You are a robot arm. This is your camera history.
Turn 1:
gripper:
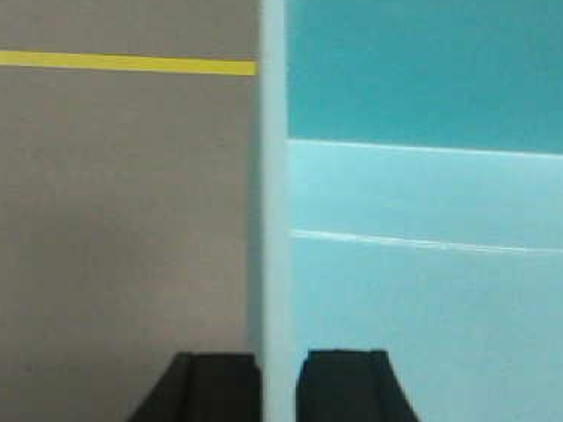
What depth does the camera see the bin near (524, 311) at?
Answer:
26.2 centimeters.
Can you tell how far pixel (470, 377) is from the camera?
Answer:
22.9 centimeters.
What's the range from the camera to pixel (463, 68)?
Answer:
25.8 centimeters.
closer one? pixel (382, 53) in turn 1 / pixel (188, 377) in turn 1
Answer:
Pixel (188, 377) in turn 1.
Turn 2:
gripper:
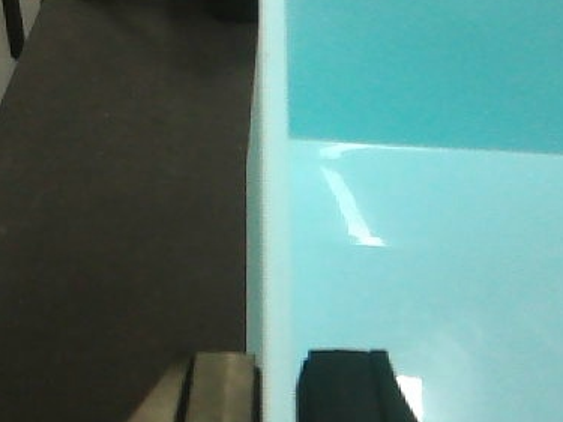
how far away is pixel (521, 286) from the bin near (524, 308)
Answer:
0.7 centimeters.
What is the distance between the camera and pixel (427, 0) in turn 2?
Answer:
21.3 centimeters.
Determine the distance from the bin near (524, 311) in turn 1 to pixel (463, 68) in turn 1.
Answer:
8.7 centimeters.
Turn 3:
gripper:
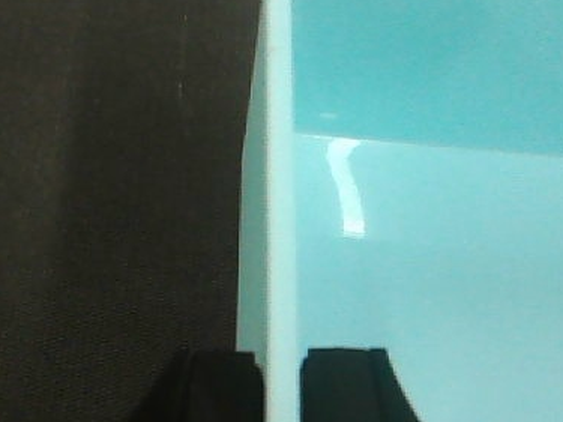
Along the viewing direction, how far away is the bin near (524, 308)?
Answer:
23.3 centimeters.
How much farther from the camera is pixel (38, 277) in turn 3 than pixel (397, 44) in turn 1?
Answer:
5.3 centimeters.
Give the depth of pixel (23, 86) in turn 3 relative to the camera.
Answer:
31.5 centimeters.
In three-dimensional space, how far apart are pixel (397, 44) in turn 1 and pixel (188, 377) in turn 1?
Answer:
15.6 centimeters.
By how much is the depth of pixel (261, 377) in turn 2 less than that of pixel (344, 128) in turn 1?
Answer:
22.3 centimeters.
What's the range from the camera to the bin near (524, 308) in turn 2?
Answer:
22.5 centimeters.
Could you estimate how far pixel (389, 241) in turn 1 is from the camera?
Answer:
27.7 centimeters.
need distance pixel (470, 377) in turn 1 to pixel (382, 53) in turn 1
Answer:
10.6 centimeters.
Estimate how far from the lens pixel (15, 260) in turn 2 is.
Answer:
55.1 centimeters.
